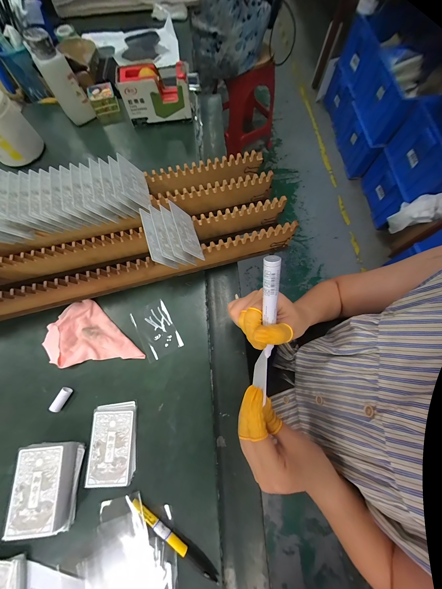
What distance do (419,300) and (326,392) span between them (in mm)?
169

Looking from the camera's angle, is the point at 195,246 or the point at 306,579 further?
the point at 306,579

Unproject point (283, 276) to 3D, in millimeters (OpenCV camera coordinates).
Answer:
(349, -99, 1135)

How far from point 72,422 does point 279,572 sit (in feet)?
3.719

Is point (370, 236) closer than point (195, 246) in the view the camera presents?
No

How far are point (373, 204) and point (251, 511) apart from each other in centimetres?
153.1

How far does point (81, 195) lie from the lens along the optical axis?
0.952 ft

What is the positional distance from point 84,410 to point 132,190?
0.330 metres

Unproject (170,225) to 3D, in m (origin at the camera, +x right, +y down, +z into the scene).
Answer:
(-0.071, -0.098, 0.289)

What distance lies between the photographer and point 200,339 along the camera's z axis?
1.070ft

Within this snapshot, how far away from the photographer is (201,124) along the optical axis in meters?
0.466

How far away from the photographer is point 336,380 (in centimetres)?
28.3

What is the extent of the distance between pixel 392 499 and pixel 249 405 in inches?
6.27

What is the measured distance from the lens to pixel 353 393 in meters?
0.264

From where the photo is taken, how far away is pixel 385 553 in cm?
23.3

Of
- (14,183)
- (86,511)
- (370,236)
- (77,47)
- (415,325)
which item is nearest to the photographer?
(415,325)

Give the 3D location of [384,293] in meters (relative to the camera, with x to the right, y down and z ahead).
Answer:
(0.242, -0.001, 0.302)

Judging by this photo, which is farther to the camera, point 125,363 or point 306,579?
point 306,579

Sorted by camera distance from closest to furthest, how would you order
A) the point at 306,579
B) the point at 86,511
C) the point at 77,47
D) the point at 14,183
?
the point at 86,511
the point at 14,183
the point at 77,47
the point at 306,579

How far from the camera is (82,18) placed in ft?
2.044

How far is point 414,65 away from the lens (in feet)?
3.289

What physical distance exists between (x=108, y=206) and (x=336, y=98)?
5.140ft

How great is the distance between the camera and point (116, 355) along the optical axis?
1.012 ft
